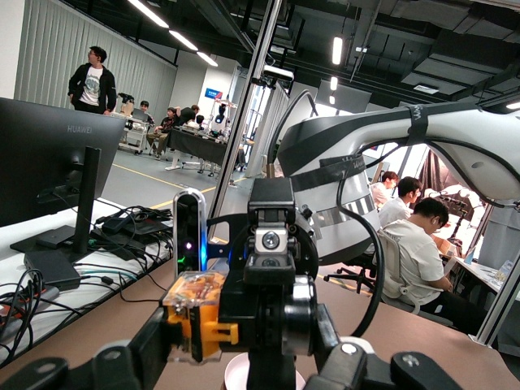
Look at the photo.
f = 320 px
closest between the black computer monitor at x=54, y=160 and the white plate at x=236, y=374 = white plate
